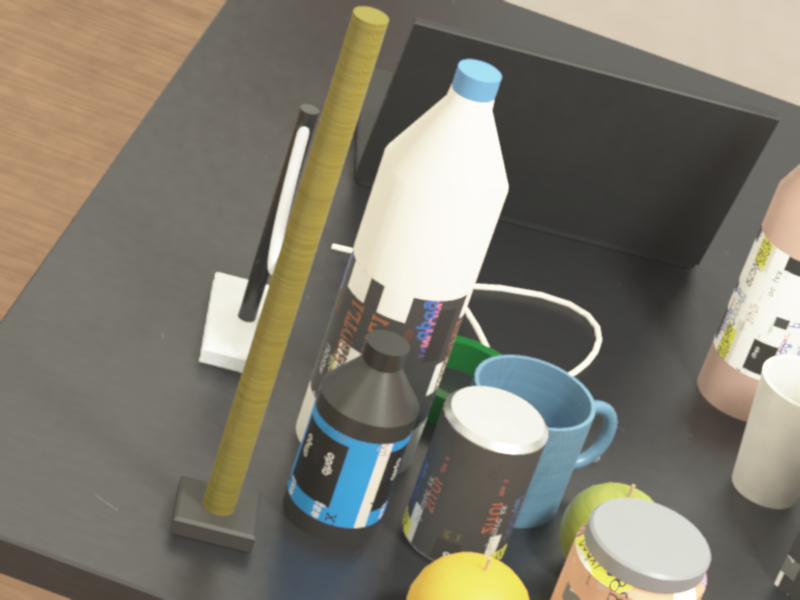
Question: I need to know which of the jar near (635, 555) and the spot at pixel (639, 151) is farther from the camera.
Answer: The spot at pixel (639, 151)

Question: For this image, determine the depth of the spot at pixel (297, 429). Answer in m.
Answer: 1.87 meters

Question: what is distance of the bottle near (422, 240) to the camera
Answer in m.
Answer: 1.74 meters

